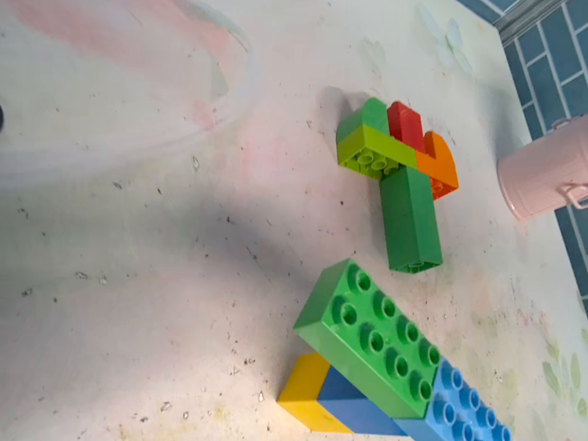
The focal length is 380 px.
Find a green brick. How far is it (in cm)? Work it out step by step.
Location: (354, 327)
Endpoints: (315, 286), (429, 400)
Apparent size = sqrt((429 - 315)^2 + (400 - 286)^2) = 161 px
True size ≈ 6.8 cm
Depth = focal length * true size / apparent size = 380 * 6.8 / 161 = 16.0 cm
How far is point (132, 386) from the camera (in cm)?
18.3
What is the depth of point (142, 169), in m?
0.211
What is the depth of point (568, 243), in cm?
69.0
